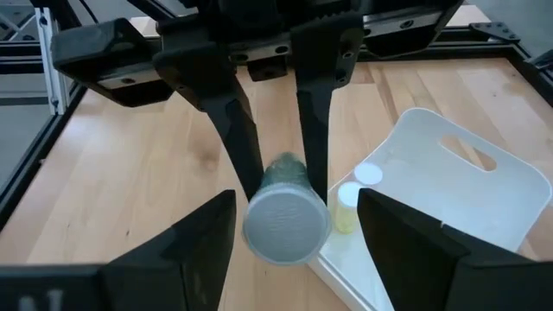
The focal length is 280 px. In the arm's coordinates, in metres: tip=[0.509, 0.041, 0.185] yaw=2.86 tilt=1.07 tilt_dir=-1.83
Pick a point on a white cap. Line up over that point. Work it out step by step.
White cap: pixel (285, 222)
Going straight down, the gripper lands at: (303, 203)
Gap right in the picture ≈ -0.007 m
Gap up in the picture ≈ -0.016 m
Picture right, in the arm's axes = (cos(yaw), sin(yaw)) = (cos(2.86), sin(2.86)) = (-0.961, 0.278)
Picture up, in the arm's axes = (-sin(yaw), cos(yaw)) = (-0.278, -0.961)
Move = gap right × picture right + gap up × picture up = -0.007 × (-0.961, 0.278) + (-0.016) × (-0.278, -0.961) = (0.011, 0.013) m
New position = tip + move = (0.509, 0.041) + (0.011, 0.013) = (0.520, 0.054) m
Length of the move = √(0.011² + 0.013²) = 0.017 m
Lined up to begin with (within 0.02 m)? 0.017 < 0.02, so yes
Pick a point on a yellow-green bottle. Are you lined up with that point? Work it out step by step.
Yellow-green bottle: pixel (346, 212)
Going straight down, the gripper lands at: (303, 203)
Gap right in the picture ≈ 0.049 m
Gap up in the picture ≈ 0.075 m (measured parallel to the ground, though from here the point appears below the landing spot)
Picture right, in the arm's axes = (cos(yaw), sin(yaw)) = (cos(2.86), sin(2.86)) = (-0.961, 0.278)
Picture up, in the arm's axes = (-sin(yaw), cos(yaw)) = (-0.278, -0.961)
Move = gap right × picture right + gap up × picture up = 0.049 × (-0.961, 0.278) + 0.075 × (-0.278, -0.961) = (-0.068, -0.058) m
New position = tip + move = (0.509, 0.041) + (-0.068, -0.058) = (0.441, -0.017) m
Length of the move = √((-0.068)² + (-0.058)²) = 0.089 m
Lined up (within 0.02 m)? 0.089 ≥ 0.02, so no
